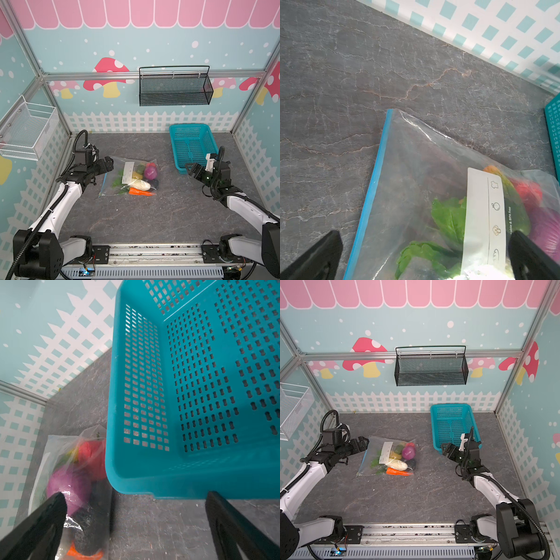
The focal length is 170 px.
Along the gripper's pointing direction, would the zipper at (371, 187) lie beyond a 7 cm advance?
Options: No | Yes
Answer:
Yes
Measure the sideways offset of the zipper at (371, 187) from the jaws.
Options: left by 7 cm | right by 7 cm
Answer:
left by 7 cm
